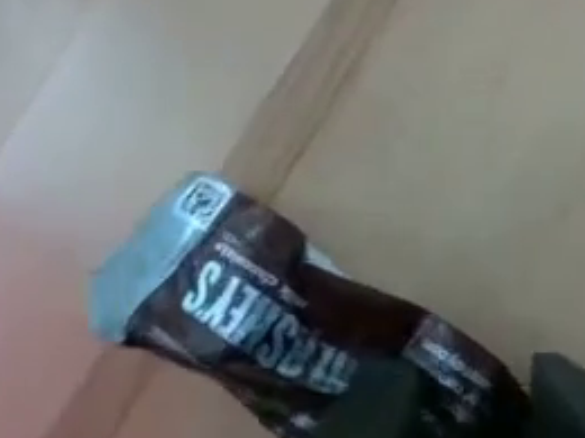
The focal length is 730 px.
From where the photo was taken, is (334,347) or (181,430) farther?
(181,430)

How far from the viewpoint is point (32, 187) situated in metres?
0.144

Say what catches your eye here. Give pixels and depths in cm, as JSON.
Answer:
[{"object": "dark mini bar", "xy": [291, 347], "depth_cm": 10.8}]

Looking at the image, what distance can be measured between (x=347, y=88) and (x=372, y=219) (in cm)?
2.2

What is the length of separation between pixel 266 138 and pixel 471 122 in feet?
0.114

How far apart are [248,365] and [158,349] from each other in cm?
1.8

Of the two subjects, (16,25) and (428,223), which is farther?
(16,25)

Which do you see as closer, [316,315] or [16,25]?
[316,315]

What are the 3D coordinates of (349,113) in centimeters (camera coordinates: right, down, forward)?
(1.0, -1.7, 12.0)

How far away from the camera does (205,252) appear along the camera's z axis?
0.117 m

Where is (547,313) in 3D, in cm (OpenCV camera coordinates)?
(3.8, 1.4, 10.3)

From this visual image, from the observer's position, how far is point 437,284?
4.37 inches

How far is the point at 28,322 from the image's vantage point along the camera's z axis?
5.58 inches

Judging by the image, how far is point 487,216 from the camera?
0.109 meters

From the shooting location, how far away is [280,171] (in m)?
0.124

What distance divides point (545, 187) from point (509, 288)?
0.053ft

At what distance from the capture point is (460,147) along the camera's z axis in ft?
0.367

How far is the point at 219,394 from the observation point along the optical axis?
12.4cm
